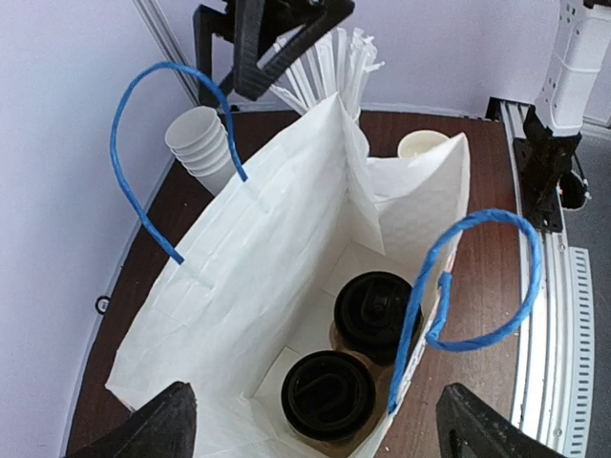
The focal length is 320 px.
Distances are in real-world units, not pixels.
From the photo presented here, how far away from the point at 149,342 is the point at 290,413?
0.15 m

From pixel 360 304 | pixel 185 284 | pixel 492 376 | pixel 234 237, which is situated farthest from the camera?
pixel 492 376

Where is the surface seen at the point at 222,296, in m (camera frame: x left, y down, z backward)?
(0.073, 0.046, -0.247)

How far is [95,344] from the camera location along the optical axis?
49.5cm

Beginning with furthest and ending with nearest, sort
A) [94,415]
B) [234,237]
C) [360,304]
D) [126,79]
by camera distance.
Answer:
[126,79] → [94,415] → [360,304] → [234,237]

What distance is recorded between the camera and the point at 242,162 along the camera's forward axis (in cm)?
62.3

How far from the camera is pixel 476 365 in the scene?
362 mm

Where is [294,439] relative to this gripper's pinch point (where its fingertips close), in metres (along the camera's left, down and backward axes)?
(0.024, 0.184, -0.235)

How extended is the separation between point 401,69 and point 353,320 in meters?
0.53

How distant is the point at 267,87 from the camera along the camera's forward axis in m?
0.16

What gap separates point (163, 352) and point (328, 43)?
1.347 ft

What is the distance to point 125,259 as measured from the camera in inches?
23.37

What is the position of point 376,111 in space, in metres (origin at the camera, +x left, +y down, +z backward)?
(-0.130, -0.264, -0.622)

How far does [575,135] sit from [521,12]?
26.8cm

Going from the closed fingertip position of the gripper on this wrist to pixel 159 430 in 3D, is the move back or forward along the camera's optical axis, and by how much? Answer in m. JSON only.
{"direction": "back", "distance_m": 0.024}

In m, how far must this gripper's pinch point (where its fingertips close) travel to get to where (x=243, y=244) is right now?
0.17

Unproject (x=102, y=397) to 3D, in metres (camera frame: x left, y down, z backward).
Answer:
(0.378, 0.285, -0.441)

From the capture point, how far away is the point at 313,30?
0.15 m

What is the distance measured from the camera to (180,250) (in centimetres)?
20.5

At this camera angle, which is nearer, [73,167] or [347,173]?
[347,173]

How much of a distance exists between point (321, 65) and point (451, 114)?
14.95 inches

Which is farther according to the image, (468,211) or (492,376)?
(468,211)

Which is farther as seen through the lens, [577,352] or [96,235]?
[96,235]

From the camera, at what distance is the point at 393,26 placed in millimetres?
499

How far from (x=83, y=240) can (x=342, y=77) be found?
1.769 ft

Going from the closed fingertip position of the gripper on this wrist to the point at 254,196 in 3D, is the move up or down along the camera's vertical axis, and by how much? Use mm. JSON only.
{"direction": "up", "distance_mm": 85}

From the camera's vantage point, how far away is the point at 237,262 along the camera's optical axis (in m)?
0.25
